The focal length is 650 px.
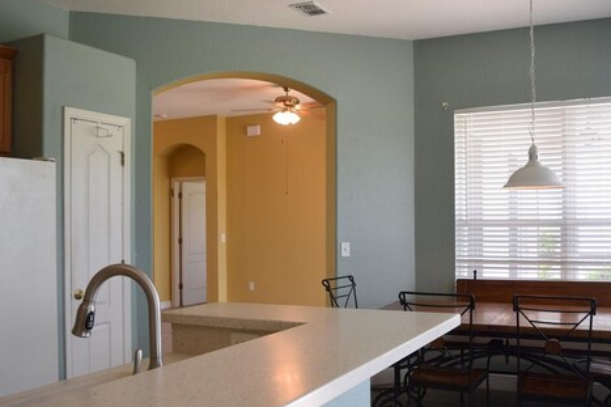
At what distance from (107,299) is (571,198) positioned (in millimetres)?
3416

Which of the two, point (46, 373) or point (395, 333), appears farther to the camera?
point (46, 373)

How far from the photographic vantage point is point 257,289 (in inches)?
339

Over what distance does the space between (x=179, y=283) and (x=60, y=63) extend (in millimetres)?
6544

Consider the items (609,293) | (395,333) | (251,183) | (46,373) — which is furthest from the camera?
(251,183)

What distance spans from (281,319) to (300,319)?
55 mm

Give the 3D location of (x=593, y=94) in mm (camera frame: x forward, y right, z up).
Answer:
(4832, 2136, 805)

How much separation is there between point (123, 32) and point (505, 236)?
324cm

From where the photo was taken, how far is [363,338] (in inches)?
60.4

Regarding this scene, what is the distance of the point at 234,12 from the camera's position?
4538 millimetres

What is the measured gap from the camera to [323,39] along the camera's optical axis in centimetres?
514

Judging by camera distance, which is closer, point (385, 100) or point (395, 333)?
point (395, 333)

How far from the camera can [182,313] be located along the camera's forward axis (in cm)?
214

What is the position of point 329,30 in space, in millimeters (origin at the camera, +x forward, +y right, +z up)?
(5081, 183, 1335)

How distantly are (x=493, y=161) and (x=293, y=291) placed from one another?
12.6ft

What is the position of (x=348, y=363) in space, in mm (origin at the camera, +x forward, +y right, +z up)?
(1254, 84, -310)

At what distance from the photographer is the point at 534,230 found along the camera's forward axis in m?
5.04

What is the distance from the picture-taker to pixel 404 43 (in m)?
5.39

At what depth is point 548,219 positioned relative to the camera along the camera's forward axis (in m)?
4.99

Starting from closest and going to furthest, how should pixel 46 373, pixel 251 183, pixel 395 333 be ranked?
pixel 395 333
pixel 46 373
pixel 251 183

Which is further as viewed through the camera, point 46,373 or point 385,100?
point 385,100

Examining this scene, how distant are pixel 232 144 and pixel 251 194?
76 centimetres

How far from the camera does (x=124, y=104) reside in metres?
4.27
